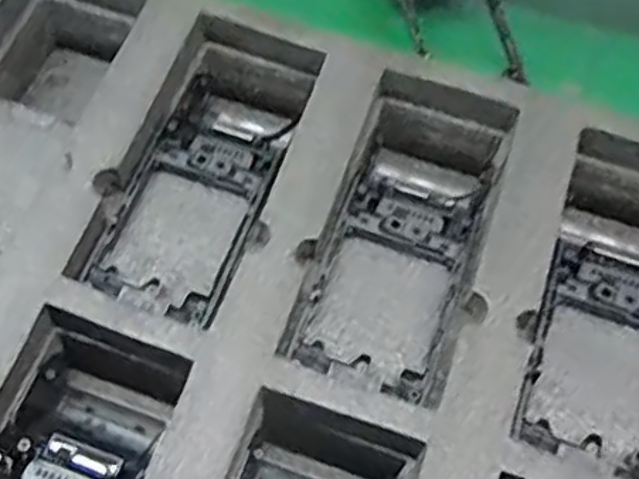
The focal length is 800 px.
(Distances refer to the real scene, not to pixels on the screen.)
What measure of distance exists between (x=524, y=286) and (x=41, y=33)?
350mm

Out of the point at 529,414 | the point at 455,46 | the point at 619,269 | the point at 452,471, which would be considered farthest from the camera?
the point at 455,46

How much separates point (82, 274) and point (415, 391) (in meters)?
0.18

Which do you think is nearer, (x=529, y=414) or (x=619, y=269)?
(x=529, y=414)

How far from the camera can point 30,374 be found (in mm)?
392

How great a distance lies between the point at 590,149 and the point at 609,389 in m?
0.14

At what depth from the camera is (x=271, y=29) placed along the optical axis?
48.7 cm

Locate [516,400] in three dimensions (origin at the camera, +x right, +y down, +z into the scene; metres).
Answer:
(0.092, 0.076, 0.383)

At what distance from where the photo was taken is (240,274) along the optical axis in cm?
40.6

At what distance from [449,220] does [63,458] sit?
245mm

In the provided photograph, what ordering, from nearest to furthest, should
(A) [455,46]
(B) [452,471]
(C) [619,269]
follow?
(B) [452,471], (C) [619,269], (A) [455,46]

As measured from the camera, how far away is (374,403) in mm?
376

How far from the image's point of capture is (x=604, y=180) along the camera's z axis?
0.49 meters

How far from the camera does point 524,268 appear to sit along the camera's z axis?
0.42m

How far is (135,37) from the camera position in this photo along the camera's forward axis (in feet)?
1.54

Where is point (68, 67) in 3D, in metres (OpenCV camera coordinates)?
(-0.173, -0.119, 0.547)

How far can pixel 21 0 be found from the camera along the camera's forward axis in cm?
49.6

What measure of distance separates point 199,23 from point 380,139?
0.13 metres

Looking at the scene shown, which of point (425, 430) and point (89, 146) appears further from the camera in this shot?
point (89, 146)

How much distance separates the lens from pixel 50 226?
40.6cm

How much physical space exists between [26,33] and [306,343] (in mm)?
279

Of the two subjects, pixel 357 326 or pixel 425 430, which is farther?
pixel 357 326

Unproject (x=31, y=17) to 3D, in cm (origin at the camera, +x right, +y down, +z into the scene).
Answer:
(-18.6, -14.3, 51.2)
